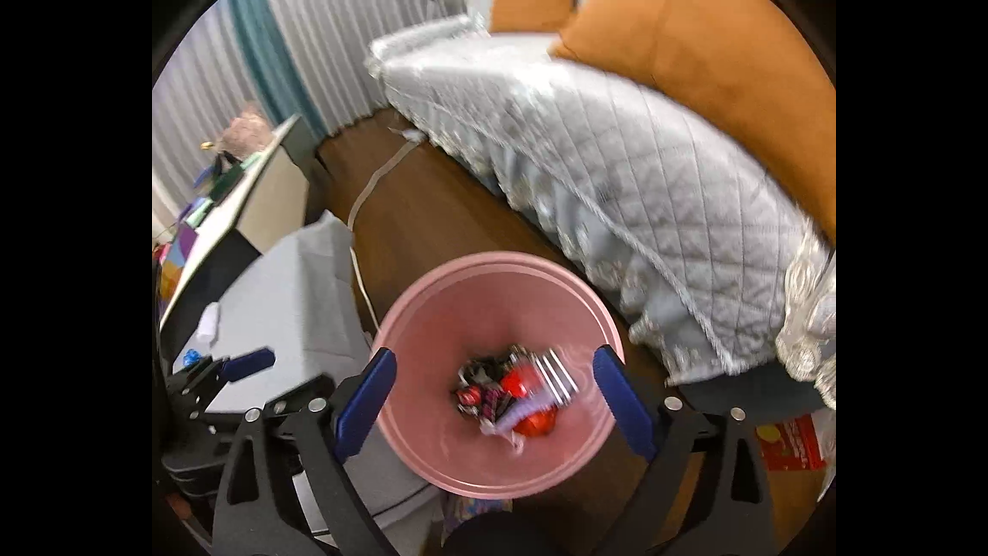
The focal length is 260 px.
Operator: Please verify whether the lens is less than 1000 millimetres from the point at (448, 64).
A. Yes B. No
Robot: A
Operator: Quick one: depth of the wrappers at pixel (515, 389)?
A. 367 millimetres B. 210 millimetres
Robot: A
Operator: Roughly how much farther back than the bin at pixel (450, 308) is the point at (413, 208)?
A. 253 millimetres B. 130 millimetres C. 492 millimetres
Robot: C
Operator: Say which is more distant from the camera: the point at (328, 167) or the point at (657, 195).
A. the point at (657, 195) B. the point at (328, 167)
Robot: B
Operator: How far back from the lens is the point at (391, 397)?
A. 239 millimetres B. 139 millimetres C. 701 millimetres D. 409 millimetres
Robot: A
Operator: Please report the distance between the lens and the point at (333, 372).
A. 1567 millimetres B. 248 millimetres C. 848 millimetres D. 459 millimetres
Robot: B
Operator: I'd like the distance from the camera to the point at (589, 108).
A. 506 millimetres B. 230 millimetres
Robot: B
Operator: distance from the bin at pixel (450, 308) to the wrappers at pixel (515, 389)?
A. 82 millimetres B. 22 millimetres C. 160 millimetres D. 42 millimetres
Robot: C
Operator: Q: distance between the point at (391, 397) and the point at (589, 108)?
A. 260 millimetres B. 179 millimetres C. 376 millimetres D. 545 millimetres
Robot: C
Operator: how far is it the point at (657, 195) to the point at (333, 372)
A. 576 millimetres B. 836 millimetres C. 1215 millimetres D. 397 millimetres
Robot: D
